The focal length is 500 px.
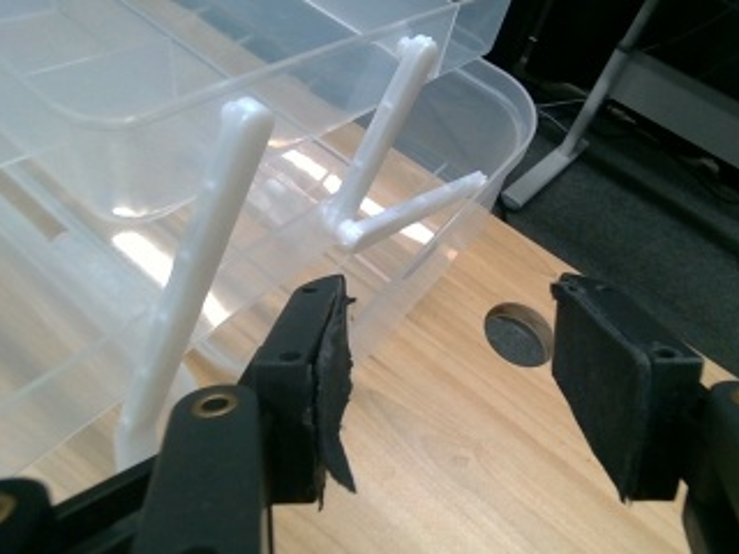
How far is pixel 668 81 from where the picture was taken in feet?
4.204

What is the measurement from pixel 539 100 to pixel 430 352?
5.613ft

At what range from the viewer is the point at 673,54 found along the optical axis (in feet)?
4.522

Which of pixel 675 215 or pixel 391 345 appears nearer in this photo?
pixel 391 345

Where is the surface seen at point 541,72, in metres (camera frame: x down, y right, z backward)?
(-0.769, 0.647, -1.835)

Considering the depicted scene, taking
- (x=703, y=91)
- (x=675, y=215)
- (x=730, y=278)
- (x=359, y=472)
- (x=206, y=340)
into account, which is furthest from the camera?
(x=675, y=215)

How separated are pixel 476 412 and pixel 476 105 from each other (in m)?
0.172

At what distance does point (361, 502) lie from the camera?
9.62 inches

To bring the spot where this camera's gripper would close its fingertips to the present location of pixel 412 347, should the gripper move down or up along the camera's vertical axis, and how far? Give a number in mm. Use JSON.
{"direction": "down", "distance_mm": 36}

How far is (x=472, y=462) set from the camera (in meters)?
0.264

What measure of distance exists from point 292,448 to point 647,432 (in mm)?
52

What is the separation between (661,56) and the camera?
1351 millimetres

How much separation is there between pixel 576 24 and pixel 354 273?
5.722 ft

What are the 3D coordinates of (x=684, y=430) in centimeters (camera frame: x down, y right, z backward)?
(2.2, 4.5, -6.8)

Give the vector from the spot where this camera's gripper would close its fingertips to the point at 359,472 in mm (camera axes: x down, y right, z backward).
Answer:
(91, -23, -142)

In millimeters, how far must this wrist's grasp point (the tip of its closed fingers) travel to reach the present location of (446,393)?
189

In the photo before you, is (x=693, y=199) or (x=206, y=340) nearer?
(x=206, y=340)

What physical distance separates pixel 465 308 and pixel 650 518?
0.518 ft

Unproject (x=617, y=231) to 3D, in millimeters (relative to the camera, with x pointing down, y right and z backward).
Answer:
(-133, 731, -1421)

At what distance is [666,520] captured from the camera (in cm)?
26.0

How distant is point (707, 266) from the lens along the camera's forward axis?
4.560 ft

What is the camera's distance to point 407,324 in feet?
1.030

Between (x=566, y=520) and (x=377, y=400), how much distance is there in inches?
4.60

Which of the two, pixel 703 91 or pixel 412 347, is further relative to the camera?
pixel 703 91

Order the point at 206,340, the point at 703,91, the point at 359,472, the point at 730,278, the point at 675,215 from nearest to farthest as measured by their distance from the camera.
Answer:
the point at 359,472
the point at 206,340
the point at 703,91
the point at 730,278
the point at 675,215

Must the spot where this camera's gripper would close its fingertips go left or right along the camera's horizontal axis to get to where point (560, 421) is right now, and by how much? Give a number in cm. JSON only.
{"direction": "right", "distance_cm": 9.5}

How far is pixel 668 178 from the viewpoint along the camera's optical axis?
1634mm
